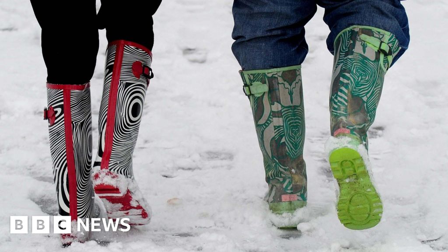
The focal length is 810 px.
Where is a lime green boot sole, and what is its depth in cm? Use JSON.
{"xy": [355, 190], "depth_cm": 168.7}
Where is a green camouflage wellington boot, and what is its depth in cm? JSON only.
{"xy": [357, 119], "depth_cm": 171.6}
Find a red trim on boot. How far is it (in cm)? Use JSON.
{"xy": [69, 155], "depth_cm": 180.2}
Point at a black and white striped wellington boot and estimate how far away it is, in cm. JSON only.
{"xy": [121, 130], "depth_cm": 182.0}
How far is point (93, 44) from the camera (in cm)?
176.8
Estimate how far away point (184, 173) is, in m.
2.255
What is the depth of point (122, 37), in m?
1.846
